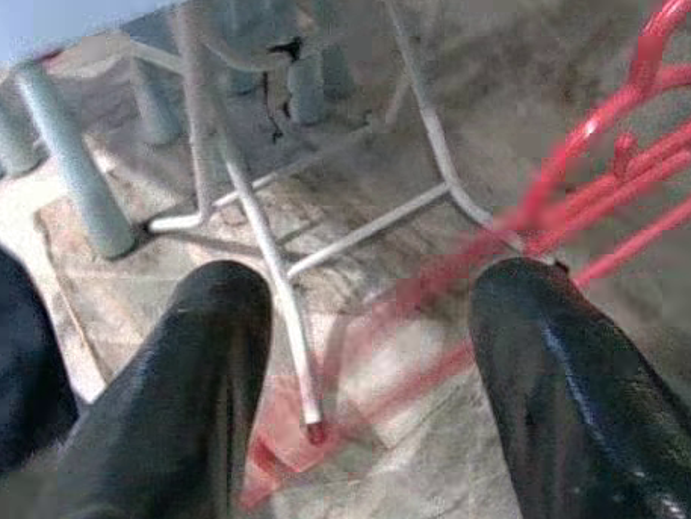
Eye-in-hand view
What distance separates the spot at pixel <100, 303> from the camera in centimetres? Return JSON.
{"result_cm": 111.2}
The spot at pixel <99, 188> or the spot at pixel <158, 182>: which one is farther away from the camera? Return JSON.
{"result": "spot at pixel <158, 182>"}
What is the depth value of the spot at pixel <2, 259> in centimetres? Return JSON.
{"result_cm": 34.7}
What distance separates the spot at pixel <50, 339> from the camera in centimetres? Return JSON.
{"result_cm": 32.4}
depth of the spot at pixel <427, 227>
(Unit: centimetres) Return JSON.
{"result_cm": 116.8}
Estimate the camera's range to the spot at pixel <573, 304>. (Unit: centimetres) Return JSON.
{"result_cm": 8.1}
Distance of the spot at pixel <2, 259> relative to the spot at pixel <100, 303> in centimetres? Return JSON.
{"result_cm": 81.0}
